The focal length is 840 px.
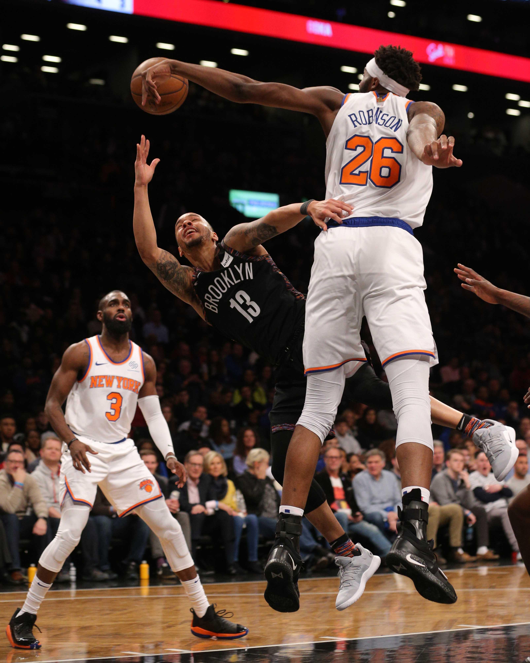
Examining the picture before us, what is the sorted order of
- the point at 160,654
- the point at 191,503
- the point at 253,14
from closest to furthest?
the point at 160,654
the point at 191,503
the point at 253,14

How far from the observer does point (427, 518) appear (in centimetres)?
340

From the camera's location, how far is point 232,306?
4746 mm

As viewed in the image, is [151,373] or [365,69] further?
[151,373]

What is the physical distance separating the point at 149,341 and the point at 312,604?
6.69 meters

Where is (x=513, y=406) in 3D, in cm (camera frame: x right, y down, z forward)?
(415, 125, 1398)

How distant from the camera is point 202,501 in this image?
9.35 meters

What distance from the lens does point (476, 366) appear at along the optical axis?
16.1 meters

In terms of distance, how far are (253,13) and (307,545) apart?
10769mm

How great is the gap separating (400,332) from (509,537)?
7922 mm

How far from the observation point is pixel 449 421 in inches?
162

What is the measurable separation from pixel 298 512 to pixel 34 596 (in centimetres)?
290

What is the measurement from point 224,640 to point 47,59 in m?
18.7

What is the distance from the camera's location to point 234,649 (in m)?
5.35

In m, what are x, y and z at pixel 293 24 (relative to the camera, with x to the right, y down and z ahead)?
(0.56, -6.10, 16.61)

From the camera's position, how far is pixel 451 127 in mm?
24844

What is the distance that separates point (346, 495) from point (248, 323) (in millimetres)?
5655

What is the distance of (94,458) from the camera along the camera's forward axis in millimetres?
6102

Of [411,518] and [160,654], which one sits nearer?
[411,518]

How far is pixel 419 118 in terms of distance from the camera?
3.68m

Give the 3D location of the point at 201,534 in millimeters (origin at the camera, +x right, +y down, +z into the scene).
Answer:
(-713, 2266, 9352)

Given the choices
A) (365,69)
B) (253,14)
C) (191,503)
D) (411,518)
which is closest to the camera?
(411,518)
